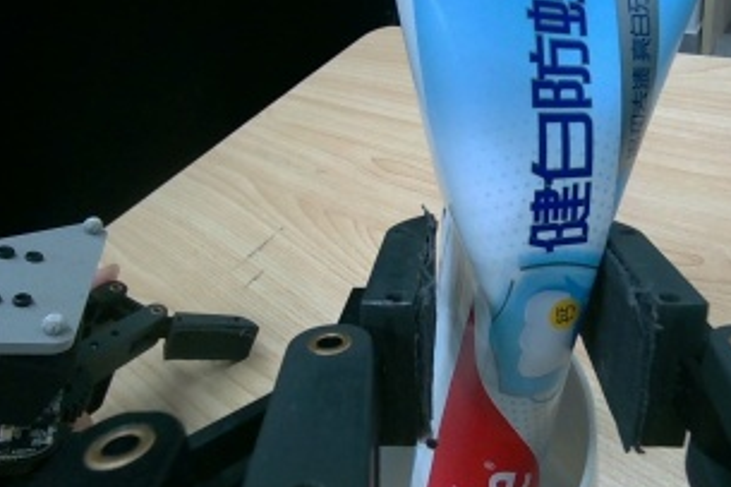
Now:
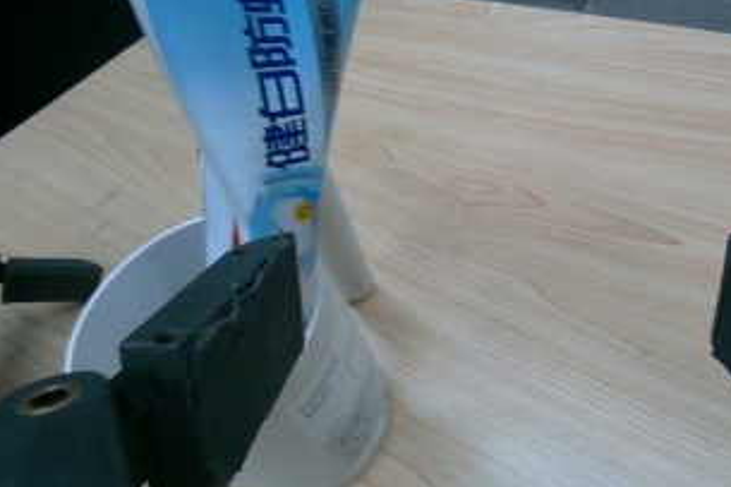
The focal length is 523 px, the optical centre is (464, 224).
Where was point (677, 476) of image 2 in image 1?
out of view
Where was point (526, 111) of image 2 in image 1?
[715, 169]
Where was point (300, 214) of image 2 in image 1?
moved
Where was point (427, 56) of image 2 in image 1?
hidden
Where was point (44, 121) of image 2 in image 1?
[199, 169]
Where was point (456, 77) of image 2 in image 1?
hidden
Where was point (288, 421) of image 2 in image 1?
out of view
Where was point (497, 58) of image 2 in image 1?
[669, 110]
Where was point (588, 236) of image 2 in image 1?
out of view
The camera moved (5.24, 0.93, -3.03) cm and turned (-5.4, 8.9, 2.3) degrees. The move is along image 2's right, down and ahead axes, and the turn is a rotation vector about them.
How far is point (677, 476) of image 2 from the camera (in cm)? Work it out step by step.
Match in image 1: out of view, so can't triangulate
Depth ≈ 19.3 cm
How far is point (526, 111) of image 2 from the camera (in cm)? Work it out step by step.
Match in image 1: (715, 169)
Lens distortion: small
Without the rotation = (715, 169) rotated by (5.4, -8.9, -2.3) degrees = (621, 115)
Disparity in x = 621 − 526 = 95 px
Pixels from centre = 621 − 464 = 157 px
Depth = (focal length × move right − pixels from centre × move ahead) / disparity = (523 × 5.24 − 157 × (-3.03)) / 95 = (2740.52 − (-475.71)) / 95 = 3216.23 / 95 = 33.9 cm
